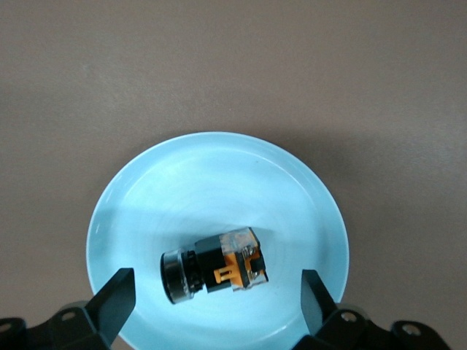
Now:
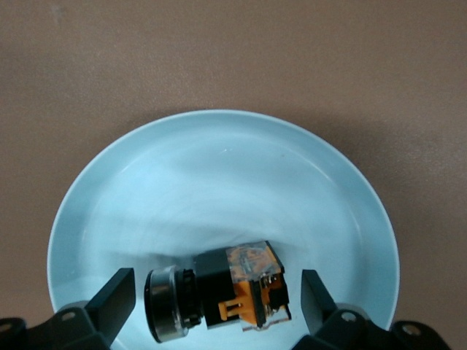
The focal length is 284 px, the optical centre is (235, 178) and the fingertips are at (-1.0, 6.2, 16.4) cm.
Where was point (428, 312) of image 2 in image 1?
[380, 276]
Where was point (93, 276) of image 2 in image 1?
[120, 255]
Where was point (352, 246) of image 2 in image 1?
[314, 227]
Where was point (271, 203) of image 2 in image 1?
[251, 198]
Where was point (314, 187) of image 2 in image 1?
[283, 184]
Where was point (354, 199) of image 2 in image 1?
[312, 191]
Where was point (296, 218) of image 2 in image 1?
[271, 208]
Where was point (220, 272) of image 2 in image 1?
[214, 249]
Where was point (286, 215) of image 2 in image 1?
[263, 207]
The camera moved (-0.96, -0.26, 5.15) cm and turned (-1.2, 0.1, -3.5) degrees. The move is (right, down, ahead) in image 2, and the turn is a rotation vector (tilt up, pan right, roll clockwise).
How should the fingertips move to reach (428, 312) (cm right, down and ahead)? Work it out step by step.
Same point in image 1: (380, 276)
Lens distortion: small
Without the rotation = (380, 276) rotated by (1.2, -0.1, 3.5) degrees = (372, 278)
Shift in x = 372 - 428 = -56 px
Pixels from centre = 372 - 235 = 137 px
Depth = (focal length * move right - pixels from centre * move ahead) / shift = (284 * (-0.96) - 137 * 5.15) / (-56) = (-272.64 - 705.55) / (-56) = -978.19 / (-56) = 17.5 cm
Right of the camera ~ 12.0 cm
Down from the camera ~ 8.4 cm
From the fingertips = (right, down, depth) - fingertips = (12.0, 8.4, 17.5) - (-1.0, 6.2, 16.4) = (13.0, 2.2, 1.1) cm
Between the fingers? no
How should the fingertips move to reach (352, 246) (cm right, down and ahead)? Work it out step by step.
Same point in image 1: (314, 227)
Lens distortion: small
Without the rotation = (314, 227) rotated by (1.2, -0.1, 3.5) degrees = (310, 226)
Shift in x = 310 - 352 = -42 px
Pixels from centre = 310 - 235 = 75 px
Depth = (focal length * move right - pixels from centre * move ahead) / shift = (284 * (-0.96) - 75 * 5.15) / (-42) = (-272.64 - 386.25) / (-42) = -658.89 / (-42) = 15.7 cm
Right of the camera = (x - centre x) * depth / focal length = (352 - 235) * 15.7 / 284 = 6.5 cm
Down from the camera = (y - centre y) * depth / focal length = (246 - 178) * 15.7 / 284 = 3.8 cm
From the fingertips = (right, down, depth) - fingertips = (6.5, 3.8, 15.7) - (-1.0, 6.2, 16.4) = (7.5, -2.4, -0.7) cm
Between the fingers? no
